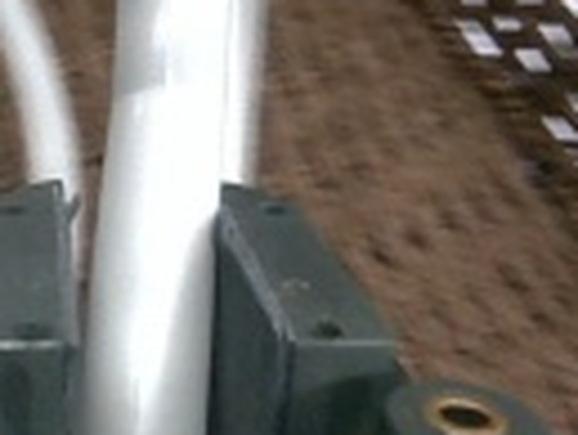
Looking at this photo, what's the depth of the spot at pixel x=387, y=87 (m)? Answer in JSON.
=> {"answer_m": 0.276}
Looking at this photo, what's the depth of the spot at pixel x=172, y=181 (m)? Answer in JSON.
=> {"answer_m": 0.105}
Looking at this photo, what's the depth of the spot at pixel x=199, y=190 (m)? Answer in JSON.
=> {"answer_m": 0.106}
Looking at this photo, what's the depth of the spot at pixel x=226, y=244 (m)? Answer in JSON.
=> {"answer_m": 0.097}
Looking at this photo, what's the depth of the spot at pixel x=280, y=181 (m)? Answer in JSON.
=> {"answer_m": 0.251}
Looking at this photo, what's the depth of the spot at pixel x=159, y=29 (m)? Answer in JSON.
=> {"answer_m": 0.114}
